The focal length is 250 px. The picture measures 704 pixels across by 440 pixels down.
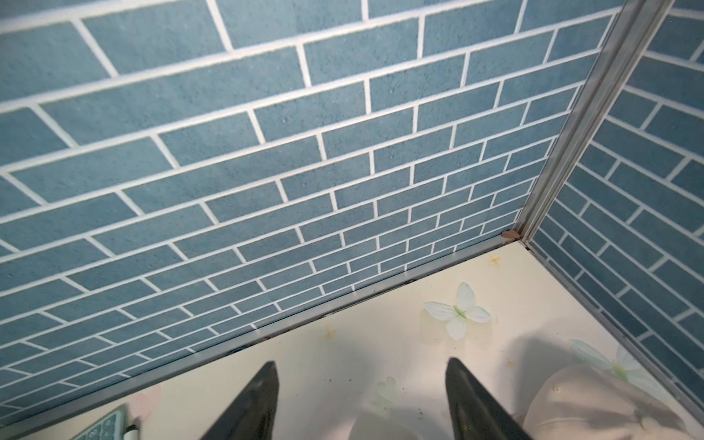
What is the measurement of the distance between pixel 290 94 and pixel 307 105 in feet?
0.066

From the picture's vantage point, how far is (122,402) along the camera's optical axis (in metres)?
0.440

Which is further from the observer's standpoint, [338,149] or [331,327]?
[331,327]

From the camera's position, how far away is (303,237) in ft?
1.281

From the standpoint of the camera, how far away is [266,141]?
27.6cm

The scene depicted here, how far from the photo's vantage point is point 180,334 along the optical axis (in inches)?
17.36

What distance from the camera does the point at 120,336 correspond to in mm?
394

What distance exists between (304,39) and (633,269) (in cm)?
62.1

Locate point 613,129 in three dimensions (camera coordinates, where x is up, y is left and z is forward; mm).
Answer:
(148, -414, 395)

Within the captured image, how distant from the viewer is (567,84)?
1.169 feet

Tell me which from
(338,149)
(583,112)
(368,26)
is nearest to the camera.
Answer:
(368,26)

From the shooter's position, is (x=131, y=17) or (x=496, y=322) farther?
(x=496, y=322)

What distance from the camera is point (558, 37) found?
30.7 centimetres

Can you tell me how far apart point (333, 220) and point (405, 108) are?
18.0 cm

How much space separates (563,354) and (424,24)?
20.28 inches

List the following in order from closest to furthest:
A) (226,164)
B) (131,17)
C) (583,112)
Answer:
(131,17)
(226,164)
(583,112)

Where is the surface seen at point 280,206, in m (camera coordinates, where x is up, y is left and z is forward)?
(0.027, 0.102, 0.339)

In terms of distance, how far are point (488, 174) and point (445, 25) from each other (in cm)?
24.8

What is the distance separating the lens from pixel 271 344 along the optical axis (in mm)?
482

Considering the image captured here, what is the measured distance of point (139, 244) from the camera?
0.302 meters

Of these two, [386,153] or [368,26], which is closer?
[368,26]

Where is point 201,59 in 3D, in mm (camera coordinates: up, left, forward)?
(136, 134, 214)

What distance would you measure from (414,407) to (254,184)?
1.296 feet
